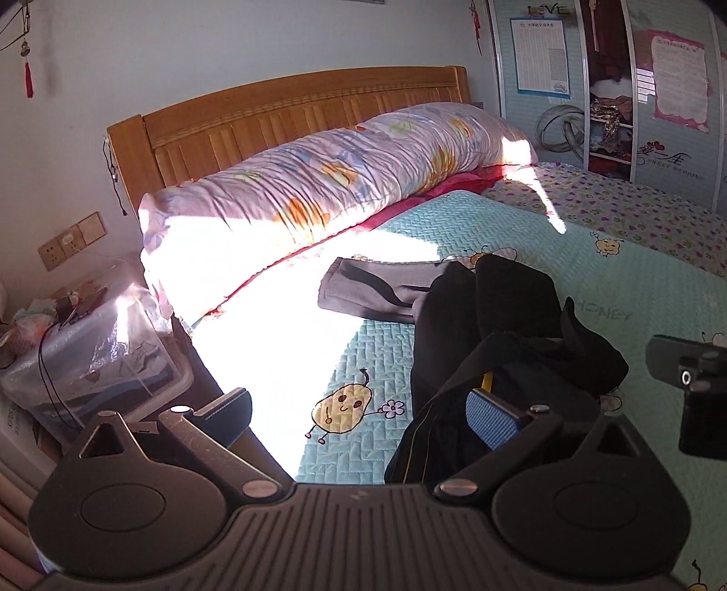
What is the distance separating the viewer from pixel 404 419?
0.409 metres

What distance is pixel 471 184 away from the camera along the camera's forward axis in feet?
3.488

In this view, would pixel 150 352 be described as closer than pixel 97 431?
No

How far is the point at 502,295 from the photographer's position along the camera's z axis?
1.548 feet

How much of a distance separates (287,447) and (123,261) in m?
0.822

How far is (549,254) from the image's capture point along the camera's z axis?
68.8cm

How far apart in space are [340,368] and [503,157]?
3.605 feet

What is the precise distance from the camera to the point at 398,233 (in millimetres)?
837

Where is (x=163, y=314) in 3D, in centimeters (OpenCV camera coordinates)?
(-42.6, 1.9, 65.4)

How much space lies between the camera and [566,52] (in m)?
1.433

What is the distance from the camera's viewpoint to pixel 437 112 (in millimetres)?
990

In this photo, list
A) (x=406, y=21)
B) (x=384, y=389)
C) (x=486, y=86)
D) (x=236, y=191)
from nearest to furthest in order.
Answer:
1. (x=384, y=389)
2. (x=236, y=191)
3. (x=406, y=21)
4. (x=486, y=86)

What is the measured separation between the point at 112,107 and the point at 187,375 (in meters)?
0.972

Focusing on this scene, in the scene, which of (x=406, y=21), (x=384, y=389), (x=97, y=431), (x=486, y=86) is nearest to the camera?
(x=97, y=431)

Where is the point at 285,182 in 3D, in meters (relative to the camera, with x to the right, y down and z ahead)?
(-0.161, -0.277, 0.707)

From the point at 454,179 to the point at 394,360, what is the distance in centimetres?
80.4

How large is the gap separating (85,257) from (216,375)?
74.2 centimetres

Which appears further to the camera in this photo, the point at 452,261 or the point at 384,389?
the point at 452,261

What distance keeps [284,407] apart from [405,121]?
36.04 inches

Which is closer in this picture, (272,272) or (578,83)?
(272,272)

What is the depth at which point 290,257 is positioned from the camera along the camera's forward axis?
774 millimetres

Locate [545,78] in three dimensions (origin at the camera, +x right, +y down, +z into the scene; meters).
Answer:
(1.327, -1.603, 1.688)

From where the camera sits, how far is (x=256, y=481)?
0.061 meters
